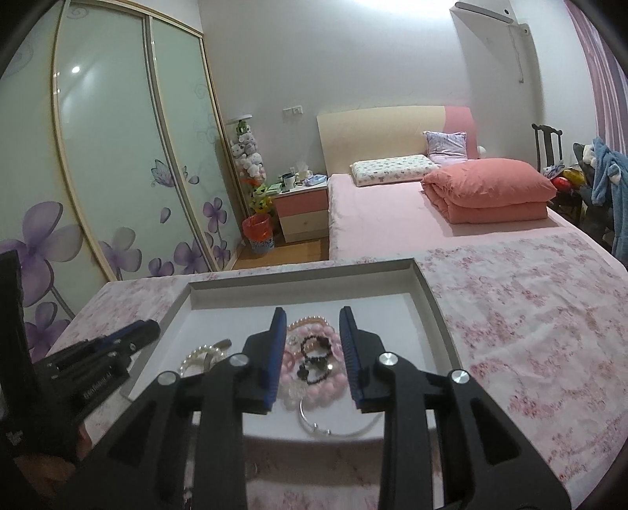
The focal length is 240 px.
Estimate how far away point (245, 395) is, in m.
0.07
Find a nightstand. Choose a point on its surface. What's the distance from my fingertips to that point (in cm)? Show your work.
Where the fingertips would meet: pixel (315, 322), depth: about 12.9 cm
Nightstand: pixel (302, 208), depth: about 193.6 cm
Ahead = object depth - fingertip depth = 193.6 - 12.9 = 180.7 cm
Right of the fingertips: about -9.1 cm
Down from the fingertips: about -42.6 cm
Distance = sqrt(ahead^2 + right^2 + down^2) = sqrt(180.7^2 + (-9.1)^2 + (-42.6)^2) = 185.9 cm
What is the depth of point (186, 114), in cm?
138.2
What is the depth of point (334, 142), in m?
1.91
